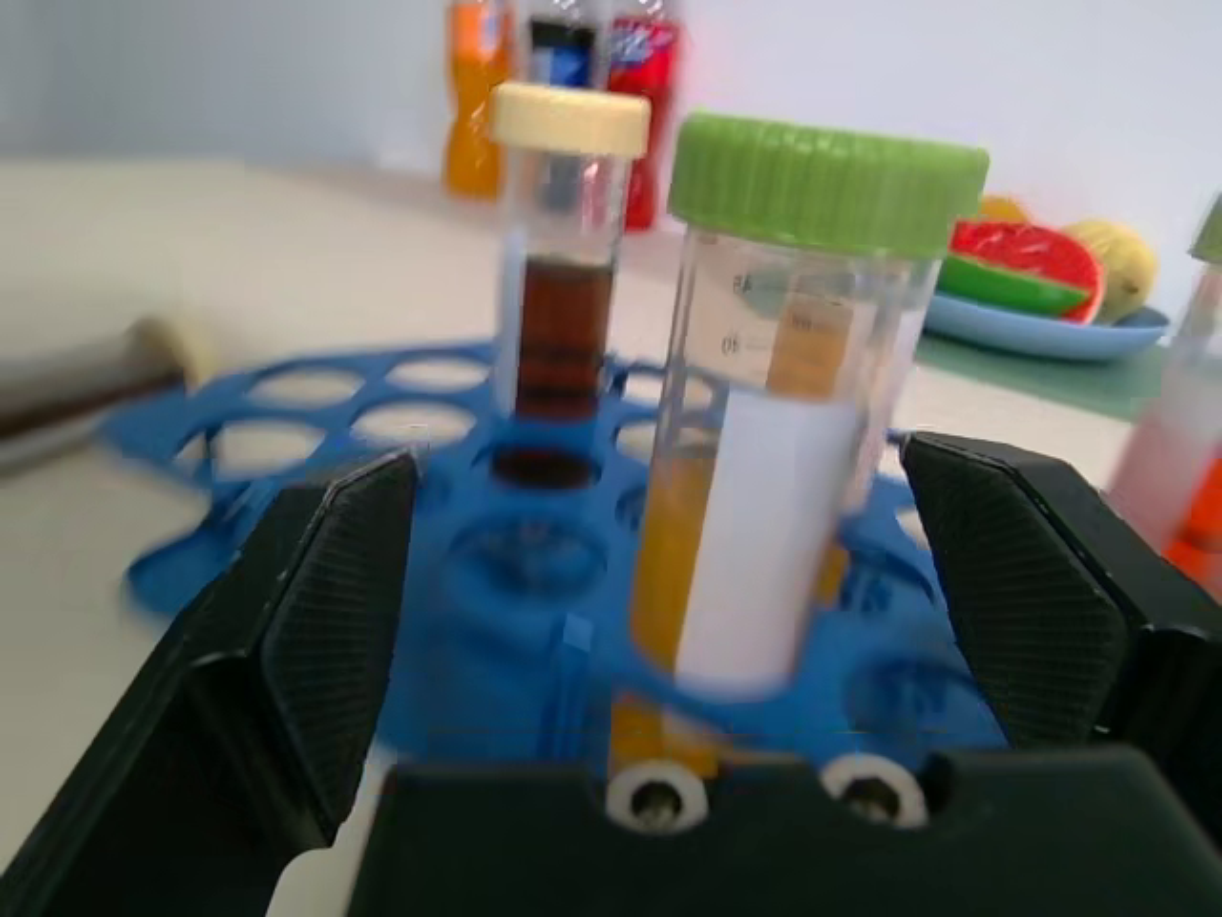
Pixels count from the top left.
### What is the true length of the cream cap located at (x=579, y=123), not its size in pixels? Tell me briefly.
Best guess, 35 mm.

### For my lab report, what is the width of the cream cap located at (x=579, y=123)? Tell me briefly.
About 13 mm, judging by the image.

